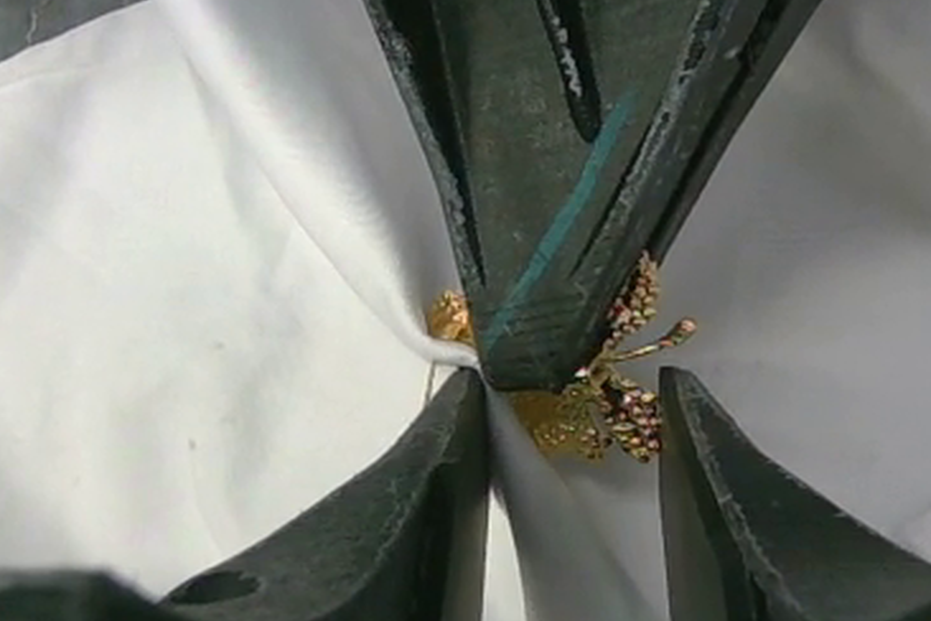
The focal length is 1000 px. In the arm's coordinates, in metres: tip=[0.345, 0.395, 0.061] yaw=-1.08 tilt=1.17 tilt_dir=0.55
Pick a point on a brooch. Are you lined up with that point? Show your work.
Brooch: at (619, 393)
Going straight down, the gripper lands at: (578, 406)
Offset right in the picture ≈ 0.005 m
Offset up in the picture ≈ 0.004 m
Picture right, in the arm's axes = (cos(yaw), sin(yaw)) = (cos(-1.08), sin(-1.08)) = (0.471, -0.882)
Picture up, in the arm's axes = (-sin(yaw), cos(yaw)) = (0.882, 0.471)
Move = offset right · picture right + offset up · picture up = 0.005 · (0.471, -0.882) + 0.004 · (0.882, 0.471) = (0.006, -0.003) m
Target = tip + move = (0.345, 0.395) + (0.006, -0.003) = (0.351, 0.392) m
Length of the move = √(0.006² + (-0.003)²) = 0.007 m
Lined up (within 0.02 m)? 0.007 < 0.02, so yes
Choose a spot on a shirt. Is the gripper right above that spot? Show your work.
Shirt: at (90, 293)
Going straight down, the gripper lands at: (578, 406)
Offset right in the picture ≈ -0.115 m
Offset up in the picture ≈ 0.035 m
Picture right, in the arm's axes = (cos(yaw), sin(yaw)) = (cos(-1.08), sin(-1.08)) = (0.471, -0.882)
Picture up, in the arm's axes = (-sin(yaw), cos(yaw)) = (0.882, 0.471)
Move = offset right · picture right + offset up · picture up = -0.115 · (0.471, -0.882) + 0.035 · (0.882, 0.471) = (-0.023, 0.118) m
Target = tip + move = (0.345, 0.395) + (-0.023, 0.118) = (0.322, 0.513) m
Length of the move = √((-0.023)² + 0.118²) = 0.120 m
Lined up (within 0.02 m)? 0.120 ≥ 0.02, so no
